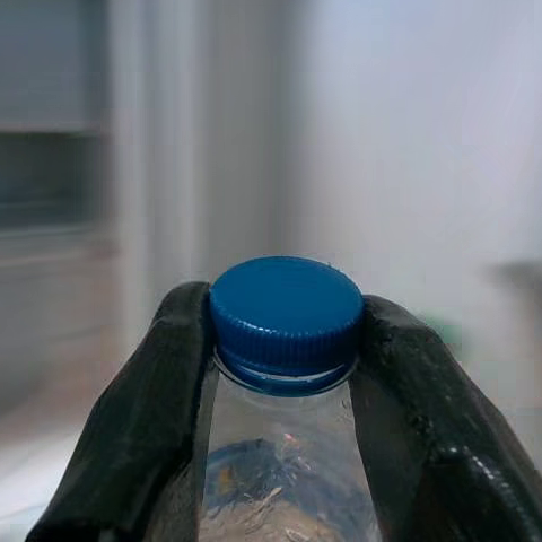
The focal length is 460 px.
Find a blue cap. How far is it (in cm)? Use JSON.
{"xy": [286, 313], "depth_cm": 7.9}
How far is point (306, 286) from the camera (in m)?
0.087
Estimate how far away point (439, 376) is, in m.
0.065
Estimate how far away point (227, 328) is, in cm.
7.9
